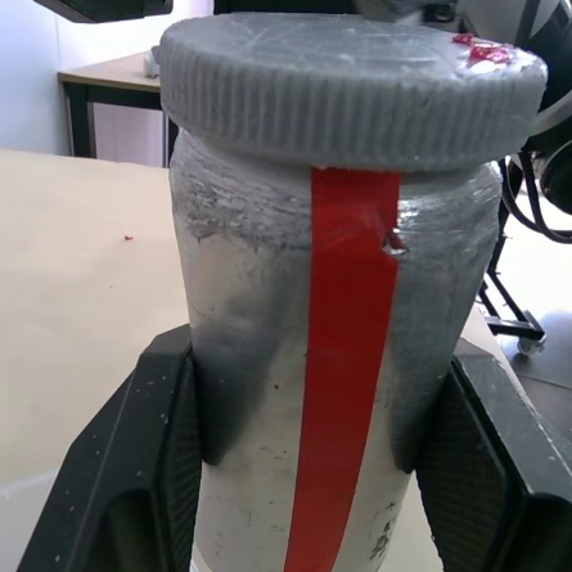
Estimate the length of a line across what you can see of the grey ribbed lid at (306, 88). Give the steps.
Actual span ~ 4.6 cm
Edges: (162, 79), (539, 103)
Apparent span = sqrt((539 - 162)**2 + (103 - 79)**2) = 378 px
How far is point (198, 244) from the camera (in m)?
0.066
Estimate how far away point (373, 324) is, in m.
0.062
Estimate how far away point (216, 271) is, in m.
0.065
